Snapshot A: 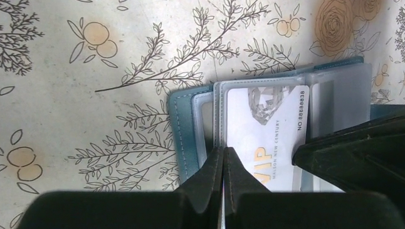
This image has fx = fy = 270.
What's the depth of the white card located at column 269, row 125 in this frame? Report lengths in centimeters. Looks like 15.9 cm.
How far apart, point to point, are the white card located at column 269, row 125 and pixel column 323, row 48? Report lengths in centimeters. Best guess: 7.2 cm.
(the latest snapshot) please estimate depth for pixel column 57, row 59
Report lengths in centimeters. About 11.8 cm from the camera.
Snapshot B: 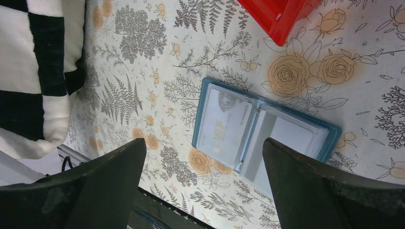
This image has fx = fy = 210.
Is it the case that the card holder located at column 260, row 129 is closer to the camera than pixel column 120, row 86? yes
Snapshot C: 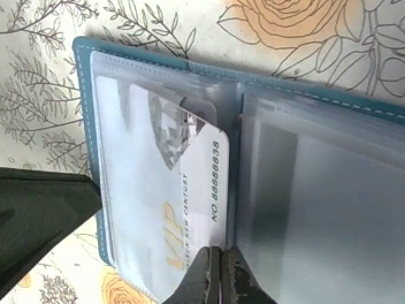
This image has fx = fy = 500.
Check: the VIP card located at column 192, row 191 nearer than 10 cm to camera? no
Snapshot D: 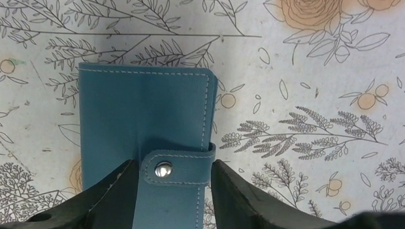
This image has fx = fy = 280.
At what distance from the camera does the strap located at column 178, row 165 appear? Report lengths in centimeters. About 15.1 cm from the camera.
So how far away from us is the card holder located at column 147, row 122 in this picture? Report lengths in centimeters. 14.5 cm from the camera.
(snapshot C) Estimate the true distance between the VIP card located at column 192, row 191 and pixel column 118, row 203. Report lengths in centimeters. 5.2 cm or so.
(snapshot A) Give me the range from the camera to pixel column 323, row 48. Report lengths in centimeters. It's about 18.1 cm away.
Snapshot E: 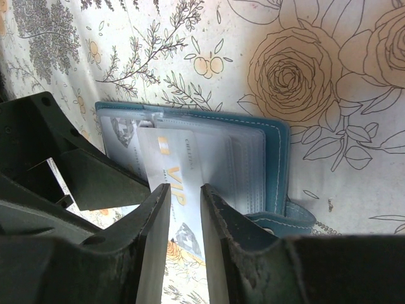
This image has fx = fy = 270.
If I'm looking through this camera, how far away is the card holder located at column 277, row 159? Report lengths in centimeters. Its depth is about 13.0 cm.
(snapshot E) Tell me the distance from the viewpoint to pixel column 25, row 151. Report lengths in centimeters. Pixel column 25, row 151 sits about 18.9 cm away.
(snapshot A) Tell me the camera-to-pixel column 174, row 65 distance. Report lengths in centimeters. The depth is 13.9 cm.
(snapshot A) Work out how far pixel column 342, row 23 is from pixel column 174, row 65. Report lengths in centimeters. Approximately 12.9 cm.
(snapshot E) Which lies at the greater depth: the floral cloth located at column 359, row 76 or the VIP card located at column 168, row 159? The VIP card.
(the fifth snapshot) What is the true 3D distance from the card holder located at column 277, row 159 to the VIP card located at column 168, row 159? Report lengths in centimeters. About 6.5 cm, straight-line.
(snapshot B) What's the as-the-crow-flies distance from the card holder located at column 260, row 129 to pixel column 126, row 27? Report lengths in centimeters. Straight line: 27.5 cm.
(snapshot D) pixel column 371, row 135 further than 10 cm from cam yes
